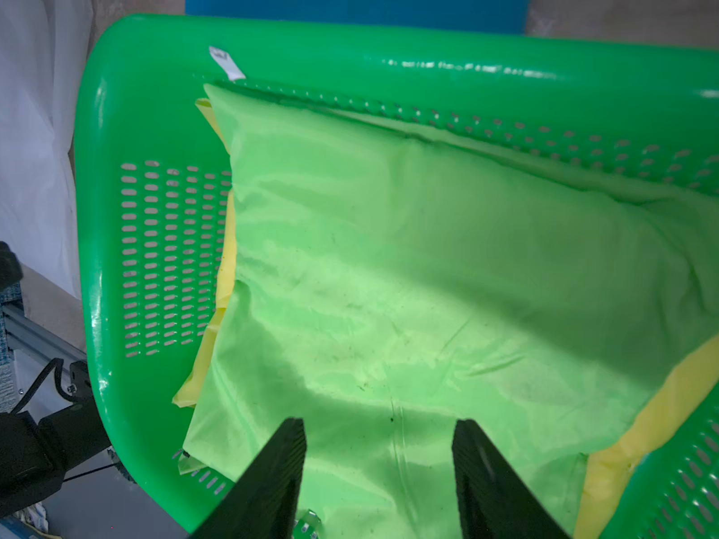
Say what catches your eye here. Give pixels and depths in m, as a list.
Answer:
- raincoat (419, 257): 0.138 m

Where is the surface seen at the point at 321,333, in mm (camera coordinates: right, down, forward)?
(-22, 35, 181)

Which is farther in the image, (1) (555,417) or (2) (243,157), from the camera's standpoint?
(2) (243,157)

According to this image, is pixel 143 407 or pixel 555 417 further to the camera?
pixel 143 407

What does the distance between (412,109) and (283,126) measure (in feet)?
0.201

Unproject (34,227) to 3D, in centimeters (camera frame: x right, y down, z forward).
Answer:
(-37.8, -4.6, 37.8)

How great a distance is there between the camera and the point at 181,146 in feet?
0.638

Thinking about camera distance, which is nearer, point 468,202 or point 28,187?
point 468,202

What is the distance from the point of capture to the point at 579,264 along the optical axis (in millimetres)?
114

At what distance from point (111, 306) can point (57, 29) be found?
287mm

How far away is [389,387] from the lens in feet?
0.545

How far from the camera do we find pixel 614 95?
0.260 ft

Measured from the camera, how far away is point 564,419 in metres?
0.127

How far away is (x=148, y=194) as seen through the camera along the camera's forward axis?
19.7 centimetres

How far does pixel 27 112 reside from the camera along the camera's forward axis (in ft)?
1.081

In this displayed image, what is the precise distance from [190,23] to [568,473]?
25.5 cm

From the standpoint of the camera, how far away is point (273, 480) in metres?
0.072

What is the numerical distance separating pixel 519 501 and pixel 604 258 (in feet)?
0.302
